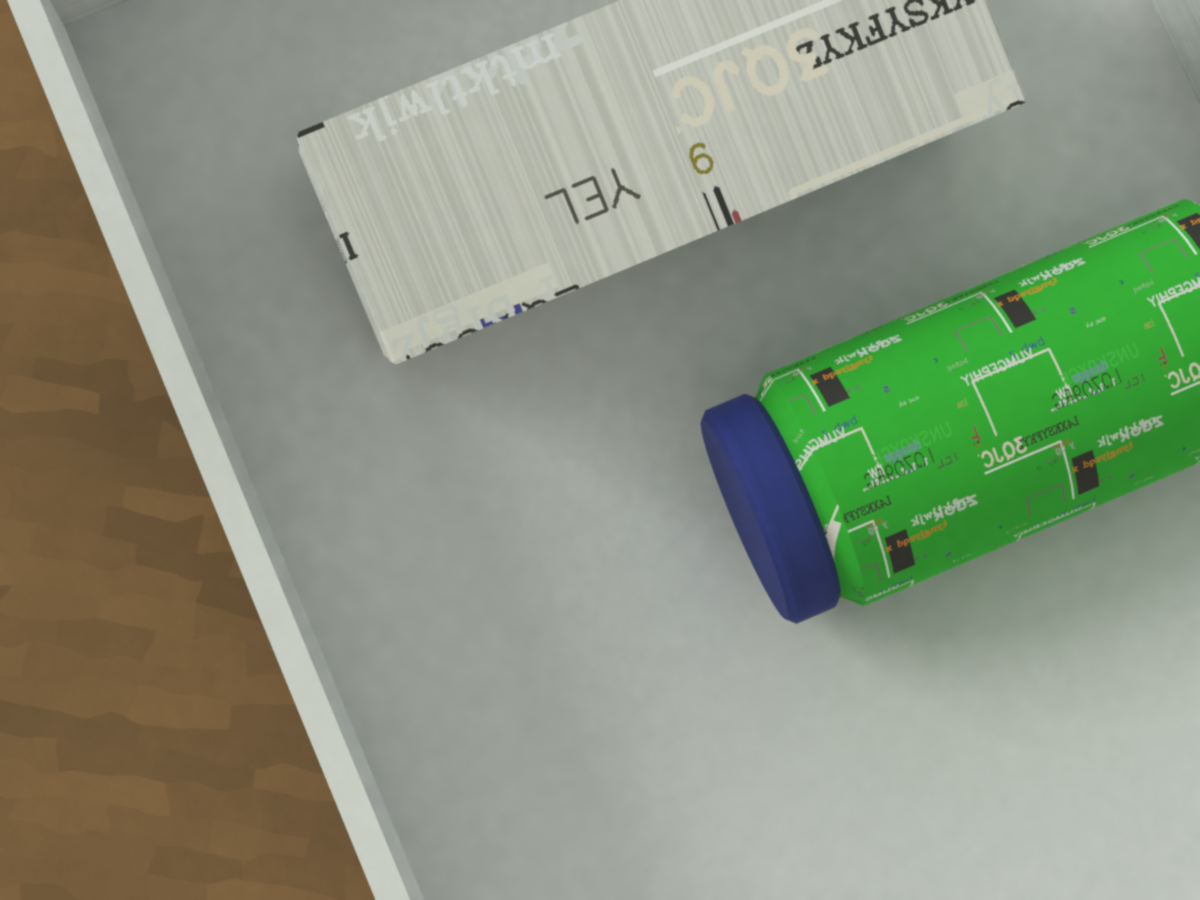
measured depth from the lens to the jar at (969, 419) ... 74.6 centimetres
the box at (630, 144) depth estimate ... 73.0 centimetres
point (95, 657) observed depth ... 80.4 centimetres
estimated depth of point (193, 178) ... 82.3 centimetres
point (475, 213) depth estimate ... 72.7 centimetres
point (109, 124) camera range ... 82.6 centimetres
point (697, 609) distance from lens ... 80.4 centimetres
